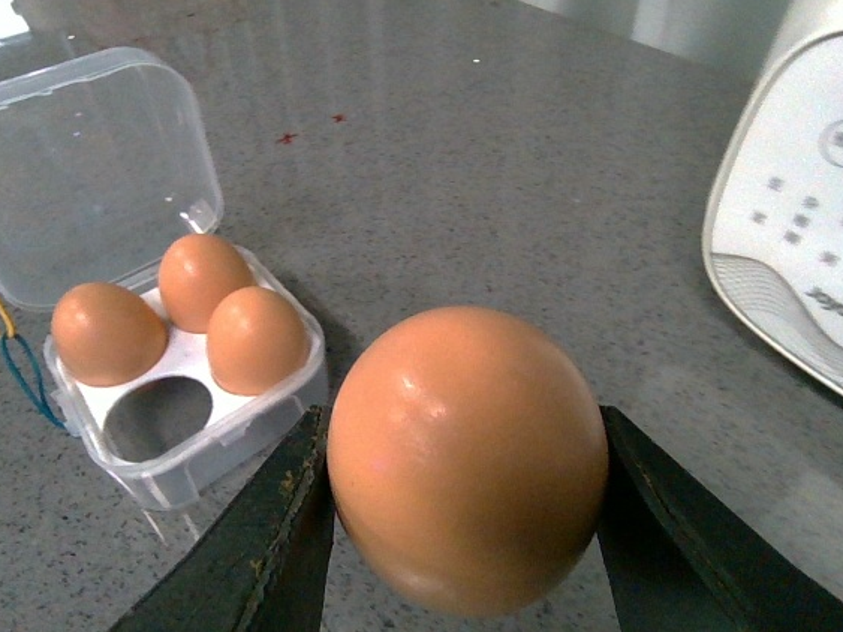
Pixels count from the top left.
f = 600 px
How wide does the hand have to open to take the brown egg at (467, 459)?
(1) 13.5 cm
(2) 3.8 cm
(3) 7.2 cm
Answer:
2
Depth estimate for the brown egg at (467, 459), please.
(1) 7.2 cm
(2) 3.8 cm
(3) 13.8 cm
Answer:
1
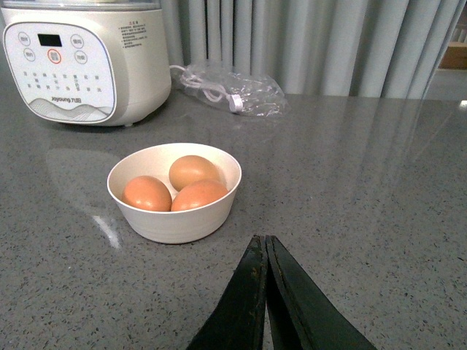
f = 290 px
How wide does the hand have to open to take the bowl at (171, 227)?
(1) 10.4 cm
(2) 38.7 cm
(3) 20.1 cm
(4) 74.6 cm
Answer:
1
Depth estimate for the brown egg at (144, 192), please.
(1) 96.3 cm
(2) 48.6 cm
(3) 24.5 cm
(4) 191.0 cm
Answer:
3
